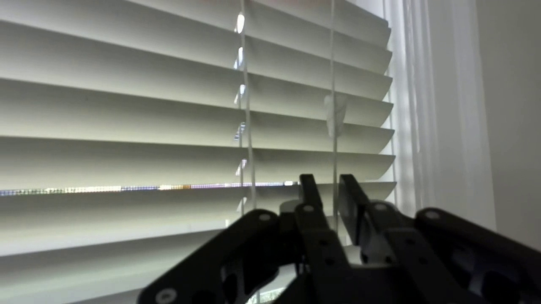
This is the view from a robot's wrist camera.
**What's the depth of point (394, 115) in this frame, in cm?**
The camera is 24.3cm from point (394, 115).

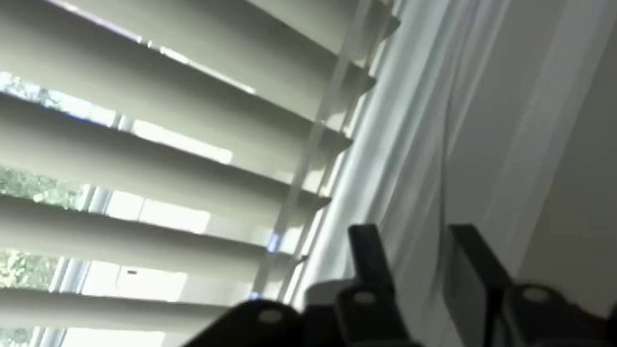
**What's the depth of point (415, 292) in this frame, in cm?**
The camera is 23.2cm from point (415, 292).

